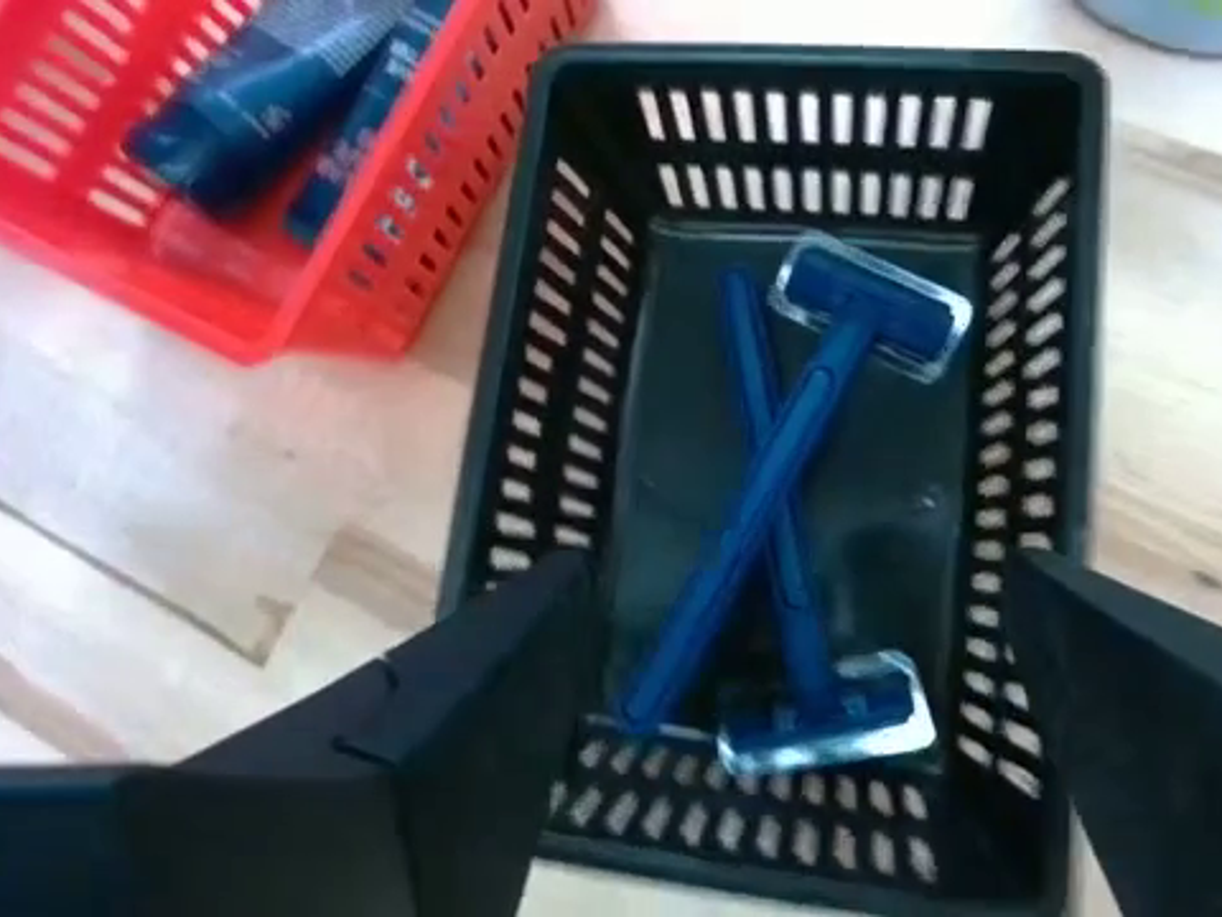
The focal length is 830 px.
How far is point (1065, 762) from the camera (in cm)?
9.3
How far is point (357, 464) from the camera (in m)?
0.218
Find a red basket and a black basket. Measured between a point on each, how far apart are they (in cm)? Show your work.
Red basket: at (64, 67), depth: about 20.3 cm
Black basket: at (703, 149), depth: about 18.9 cm
Offset in the image plane: about 16.1 cm
Depth offset = 20.3 - 18.9 = 1.4 cm
Straight-line distance = sqrt(offset in the image plane^2 + depth offset^2) = sqrt(16.1^2 + 1.4^2) = 16.2 cm
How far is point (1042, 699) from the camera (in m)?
0.097
